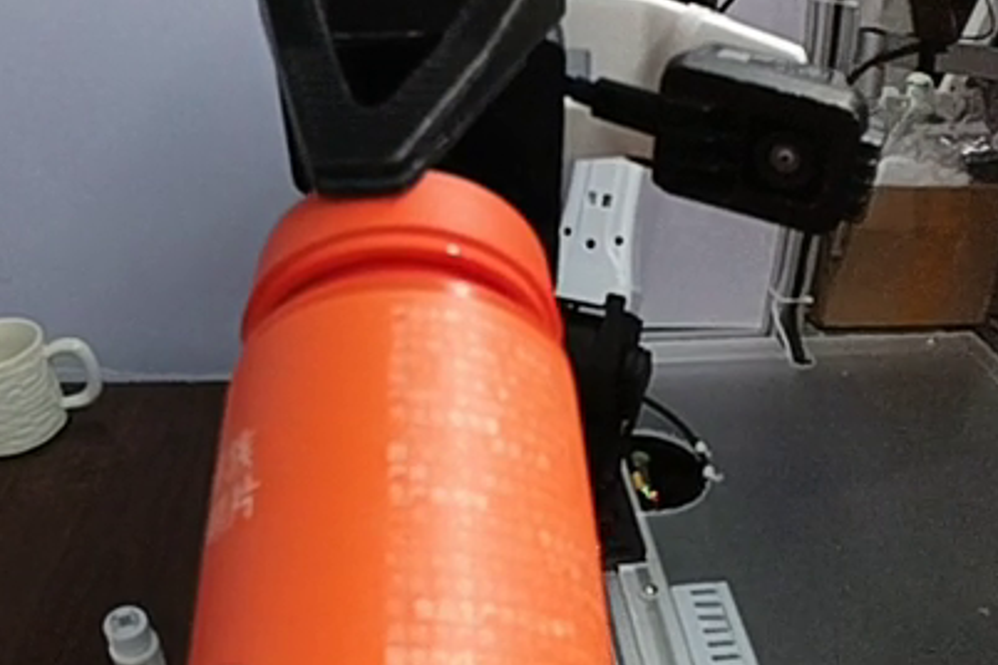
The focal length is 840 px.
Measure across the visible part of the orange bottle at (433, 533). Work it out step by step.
Physical span ≈ 4.6 cm
Edge pixels: (207, 533), (594, 533)
Span in the image = 594 − 207 = 387 px
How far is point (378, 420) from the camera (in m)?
0.093
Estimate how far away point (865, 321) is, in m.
0.756
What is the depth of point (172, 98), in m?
0.689
